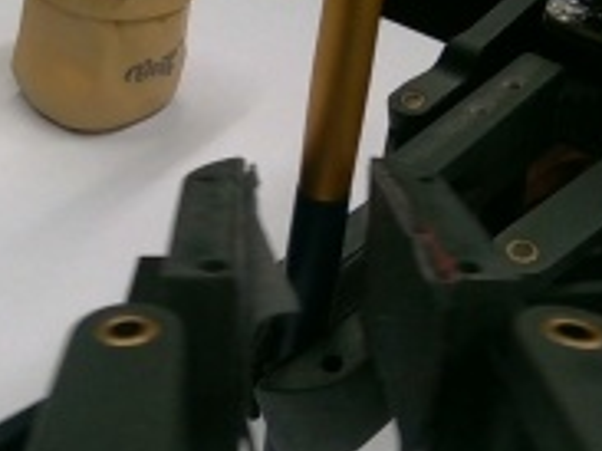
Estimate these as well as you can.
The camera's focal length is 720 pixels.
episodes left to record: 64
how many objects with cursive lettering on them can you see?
There is one, at the upper left.
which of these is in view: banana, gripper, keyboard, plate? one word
Gripper
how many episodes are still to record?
64 episodes
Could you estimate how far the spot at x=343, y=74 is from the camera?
Looks like 0.087m.
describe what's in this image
Dark gripper jaws are in front of a two-tone stick, brown above and dark below, with more dark mechanical parts to the right and a tan container with cursive lettering on a white surface.
